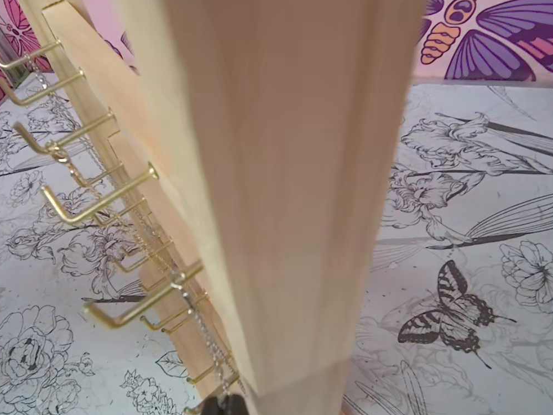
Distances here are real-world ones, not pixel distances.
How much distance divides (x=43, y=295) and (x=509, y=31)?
618 millimetres

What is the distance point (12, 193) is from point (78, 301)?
233mm

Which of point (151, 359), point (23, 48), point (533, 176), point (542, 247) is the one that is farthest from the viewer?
point (23, 48)

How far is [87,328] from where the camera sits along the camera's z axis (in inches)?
14.49

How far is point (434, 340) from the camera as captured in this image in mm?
338

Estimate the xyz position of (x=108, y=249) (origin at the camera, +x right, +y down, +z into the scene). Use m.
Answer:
(-0.204, 0.047, 0.422)

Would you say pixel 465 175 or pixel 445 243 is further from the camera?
pixel 465 175

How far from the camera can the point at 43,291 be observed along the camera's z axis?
0.399 meters

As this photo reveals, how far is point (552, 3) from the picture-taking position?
45.5 centimetres

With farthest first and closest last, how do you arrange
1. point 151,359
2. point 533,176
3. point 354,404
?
point 533,176 > point 151,359 > point 354,404

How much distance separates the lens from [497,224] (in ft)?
1.298

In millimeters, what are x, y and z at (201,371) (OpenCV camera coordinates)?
(-69, 135, 324)

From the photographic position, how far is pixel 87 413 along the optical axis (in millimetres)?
321

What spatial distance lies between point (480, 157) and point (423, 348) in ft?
0.717

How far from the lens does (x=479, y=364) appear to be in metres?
0.324

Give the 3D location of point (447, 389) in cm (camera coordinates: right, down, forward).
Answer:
(13.0, 13.3, 31.6)

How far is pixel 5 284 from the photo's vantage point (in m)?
0.408

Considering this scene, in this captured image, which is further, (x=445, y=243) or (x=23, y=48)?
(x=23, y=48)

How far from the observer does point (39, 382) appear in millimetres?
340

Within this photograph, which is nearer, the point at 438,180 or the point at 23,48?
the point at 438,180

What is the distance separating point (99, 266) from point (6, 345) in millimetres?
121

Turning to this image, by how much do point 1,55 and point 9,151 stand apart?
27.4 centimetres

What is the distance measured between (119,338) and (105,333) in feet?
0.059
